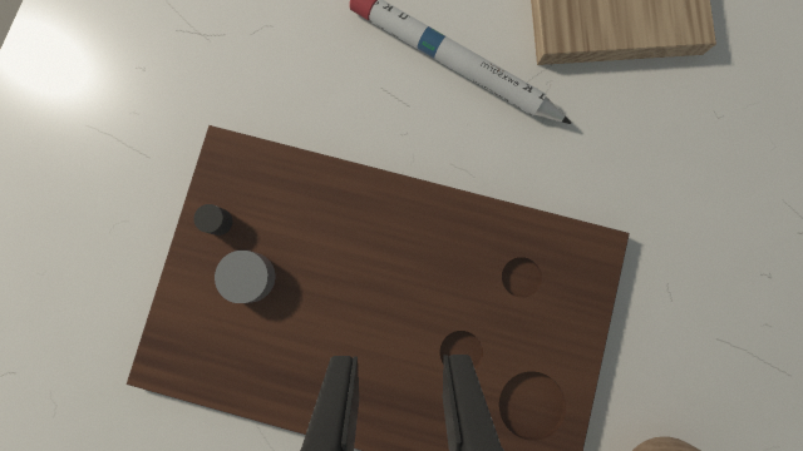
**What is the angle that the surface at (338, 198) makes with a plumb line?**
90 deg

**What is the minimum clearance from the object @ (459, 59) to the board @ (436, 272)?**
2 inches

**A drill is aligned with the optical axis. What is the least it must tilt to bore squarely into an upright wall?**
83 deg

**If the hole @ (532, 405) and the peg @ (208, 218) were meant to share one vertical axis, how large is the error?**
7 inches

